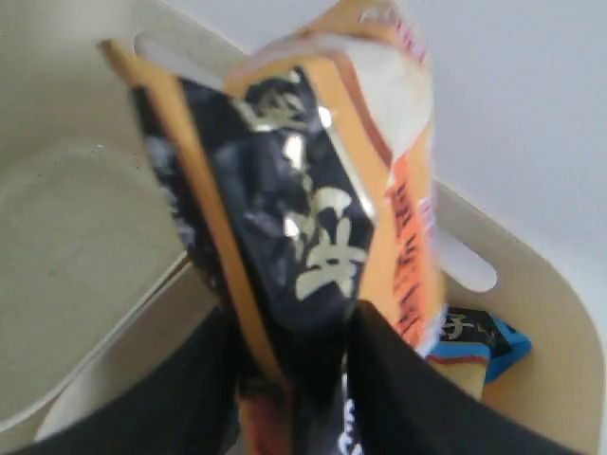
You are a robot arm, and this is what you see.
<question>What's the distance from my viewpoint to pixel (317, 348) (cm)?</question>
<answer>Approx. 10.0 centimetres</answer>
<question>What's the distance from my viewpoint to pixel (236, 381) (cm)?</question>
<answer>Approx. 7.9 centimetres</answer>
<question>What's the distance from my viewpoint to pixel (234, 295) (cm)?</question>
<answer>Approx. 9.2 centimetres</answer>
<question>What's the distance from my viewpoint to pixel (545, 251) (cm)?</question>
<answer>Approx. 26.7 centimetres</answer>
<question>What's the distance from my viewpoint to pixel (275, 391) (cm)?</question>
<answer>Approx. 10.3 centimetres</answer>
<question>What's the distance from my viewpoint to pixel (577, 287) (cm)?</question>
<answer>Approx. 27.0 centimetres</answer>
